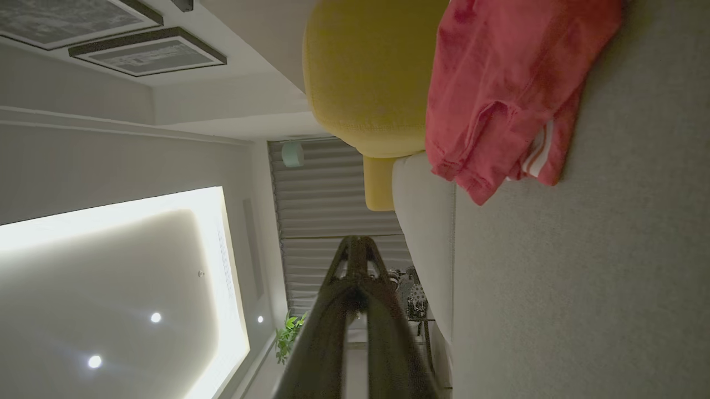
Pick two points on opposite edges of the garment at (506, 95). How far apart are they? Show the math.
Physical size: about 12.1 cm
Endpoints: (430, 84), (578, 106)
Size in pixels = sqrt((578 - 430)^2 + (106 - 84)^2) = 150 px
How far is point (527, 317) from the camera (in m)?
0.234
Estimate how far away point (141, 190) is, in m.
2.138
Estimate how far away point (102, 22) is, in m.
1.012
